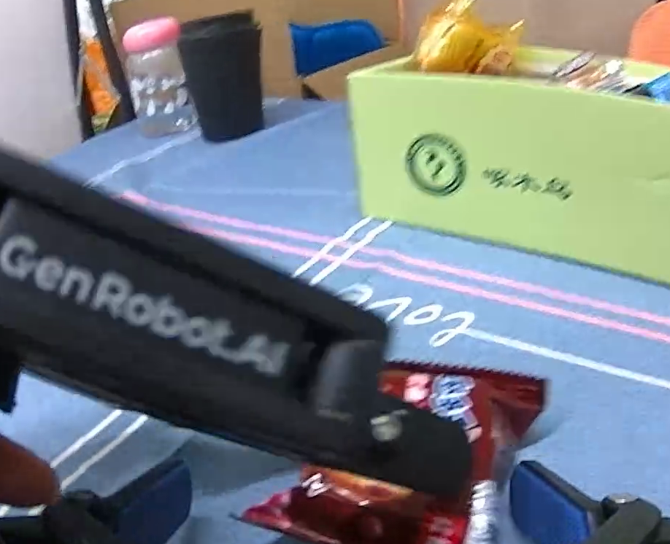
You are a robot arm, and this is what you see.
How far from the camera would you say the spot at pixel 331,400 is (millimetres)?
72 mm
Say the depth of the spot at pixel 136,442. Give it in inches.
7.9 in
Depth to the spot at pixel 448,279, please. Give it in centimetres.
27.4 cm
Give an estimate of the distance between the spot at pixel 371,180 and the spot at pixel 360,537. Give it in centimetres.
23.5 cm
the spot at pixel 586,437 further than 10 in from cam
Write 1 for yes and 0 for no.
0
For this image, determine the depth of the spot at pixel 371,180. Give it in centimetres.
32.8 cm
